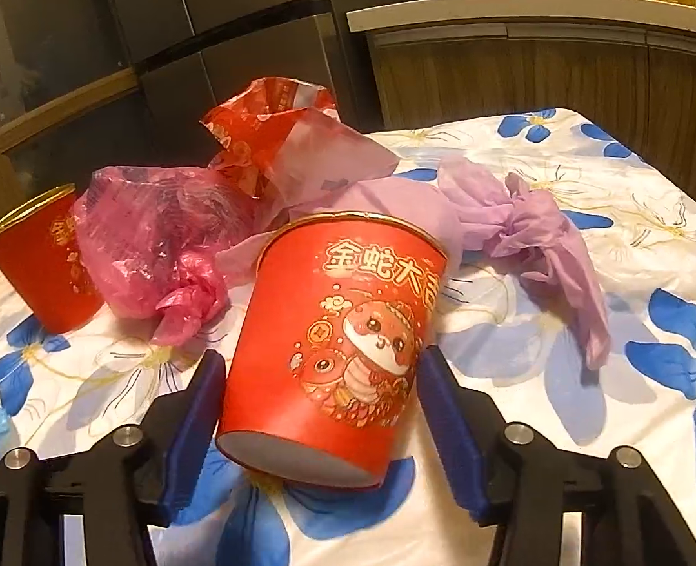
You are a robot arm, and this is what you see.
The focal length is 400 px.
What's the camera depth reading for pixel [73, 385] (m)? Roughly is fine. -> About 0.17 meters.
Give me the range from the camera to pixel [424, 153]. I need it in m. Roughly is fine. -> About 0.36 meters.
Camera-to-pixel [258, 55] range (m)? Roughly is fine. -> About 0.76 meters.
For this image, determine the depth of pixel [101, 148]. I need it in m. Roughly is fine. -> About 1.02 meters.
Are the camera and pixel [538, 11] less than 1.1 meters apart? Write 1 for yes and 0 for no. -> 1
